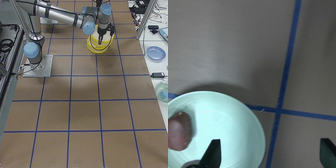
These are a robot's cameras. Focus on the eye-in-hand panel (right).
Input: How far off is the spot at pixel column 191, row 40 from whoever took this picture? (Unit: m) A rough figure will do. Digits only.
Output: 0.27
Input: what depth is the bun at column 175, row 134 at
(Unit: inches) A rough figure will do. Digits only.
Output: 11
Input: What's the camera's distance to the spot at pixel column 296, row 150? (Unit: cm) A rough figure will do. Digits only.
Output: 32
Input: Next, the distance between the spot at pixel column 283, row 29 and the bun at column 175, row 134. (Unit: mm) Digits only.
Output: 248
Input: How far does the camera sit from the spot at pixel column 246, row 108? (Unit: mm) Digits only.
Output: 275
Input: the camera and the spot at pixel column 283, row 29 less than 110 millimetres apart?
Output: no
